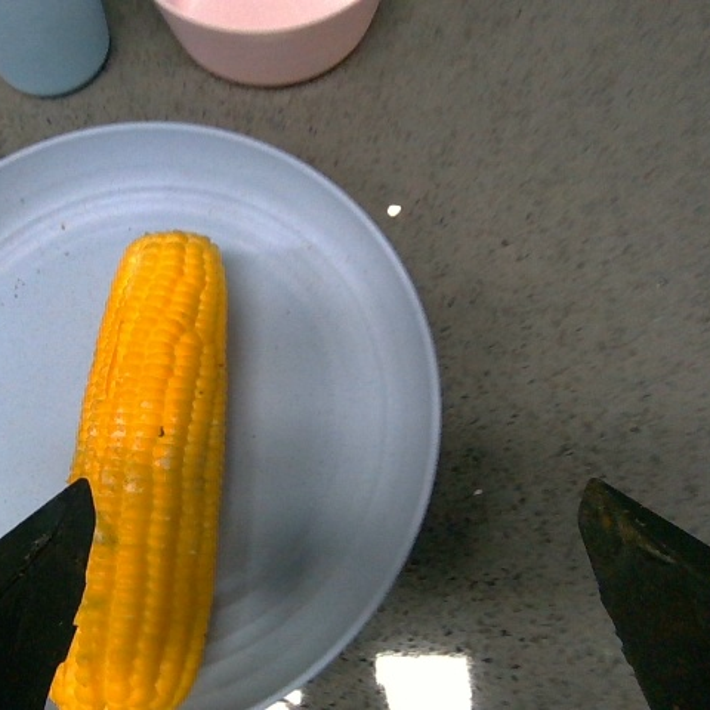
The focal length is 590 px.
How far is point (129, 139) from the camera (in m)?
0.236
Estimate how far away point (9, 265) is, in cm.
24.5
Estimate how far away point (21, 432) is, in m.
0.228
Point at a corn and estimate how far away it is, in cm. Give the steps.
Location: (150, 443)
Edges: (72, 466), (221, 479)
Span in the image = √((221 − 72)² + (479 − 466)²) = 150 px
Actual span ≈ 4.6 cm
Depth = focal length × actual span ÷ span in the image = 590 × 4.6 ÷ 150 = 18.1 cm
